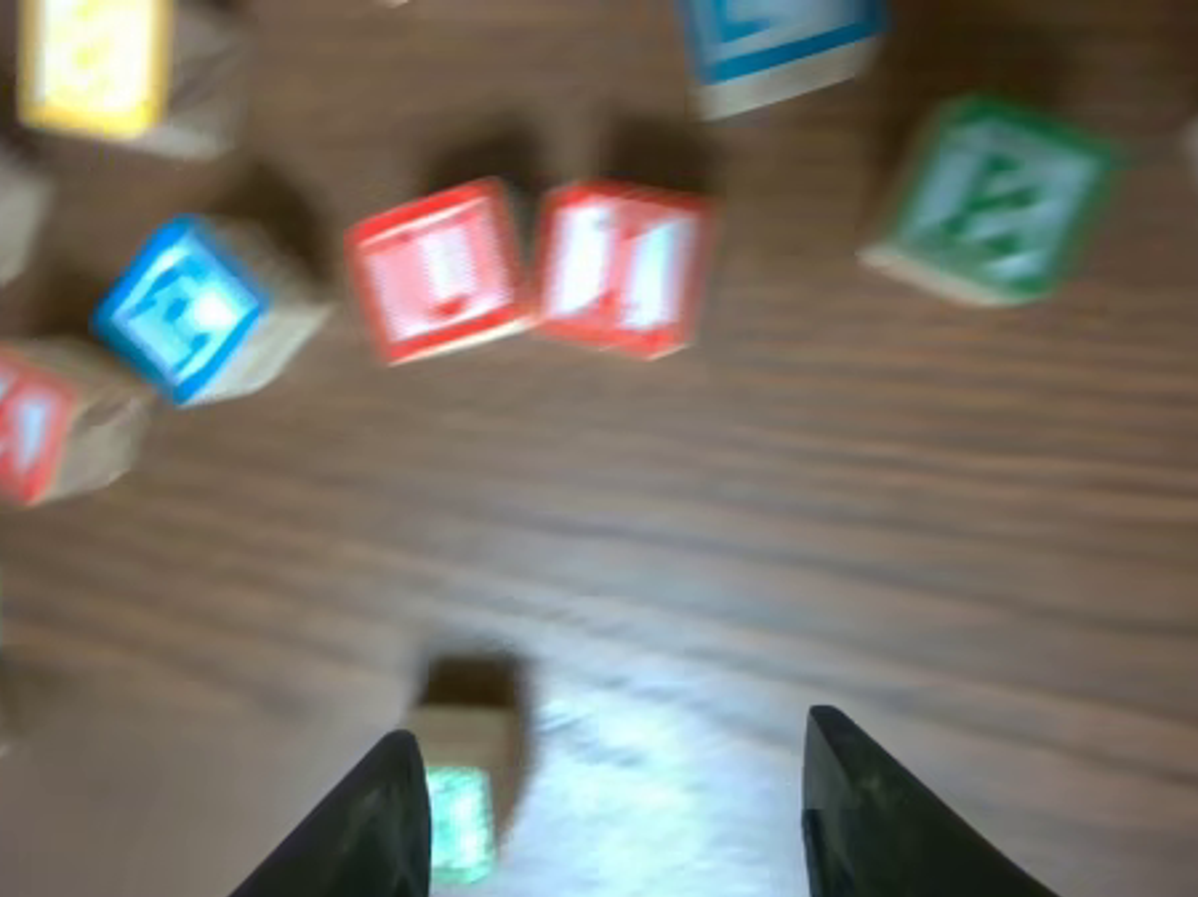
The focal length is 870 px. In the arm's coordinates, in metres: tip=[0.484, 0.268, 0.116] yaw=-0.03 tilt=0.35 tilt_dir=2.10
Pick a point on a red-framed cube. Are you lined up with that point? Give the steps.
Red-framed cube: at (435, 267)
Going straight down, the gripper lands at: (683, 553)
Error right in the picture ≈ -0.049 m
Error up in the picture ≈ 0.066 m
Picture right, in the arm's axes = (cos(yaw), sin(yaw)) = (cos(-0.03), sin(-0.03)) = (1.000, -0.030)
Picture up, in the arm's axes = (-sin(yaw), cos(yaw)) = (0.030, 1.000)
Move = error right · picture right + error up · picture up = -0.049 · (1.000, -0.030) + 0.066 · (0.030, 1.000) = (-0.047, 0.067) m
Goal = tip + move = (0.484, 0.268) + (-0.047, 0.067) = (0.437, 0.335) m
Length of the move = √((-0.047)² + 0.067²) = 0.082 m
Lined up (within 0.02 m)? 0.082 ≥ 0.02, so no
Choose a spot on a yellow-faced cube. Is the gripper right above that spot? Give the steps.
Yellow-faced cube: at (94, 41)
Going straight down, the gripper lands at: (683, 553)
Error right in the picture ≈ -0.123 m
Error up in the picture ≈ 0.114 m
Picture right, in the arm's axes = (cos(yaw), sin(yaw)) = (cos(-0.03), sin(-0.03)) = (1.000, -0.030)
Picture up, in the arm's axes = (-sin(yaw), cos(yaw)) = (0.030, 1.000)
Move = error right · picture right + error up · picture up = -0.123 · (1.000, -0.030) + 0.114 · (0.030, 1.000) = (-0.120, 0.118) m
Goal = tip + move = (0.484, 0.268) + (-0.120, 0.118) = (0.364, 0.386) m
Length of the move = √((-0.120)² + 0.118²) = 0.168 m
Lined up (within 0.02 m)? 0.168 ≥ 0.02, so no
